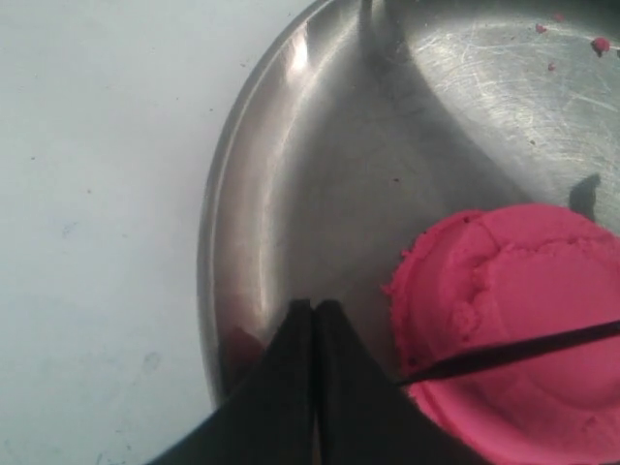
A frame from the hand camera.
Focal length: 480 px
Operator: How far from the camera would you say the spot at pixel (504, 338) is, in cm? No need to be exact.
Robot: Close to 12 centimeters.
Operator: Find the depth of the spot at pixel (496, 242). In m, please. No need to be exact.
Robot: Approximately 0.13 meters.
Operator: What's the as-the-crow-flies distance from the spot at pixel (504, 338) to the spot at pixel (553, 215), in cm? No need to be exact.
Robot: Close to 4 centimeters.
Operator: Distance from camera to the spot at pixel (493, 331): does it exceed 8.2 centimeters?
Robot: yes
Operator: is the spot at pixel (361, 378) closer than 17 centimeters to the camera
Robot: yes
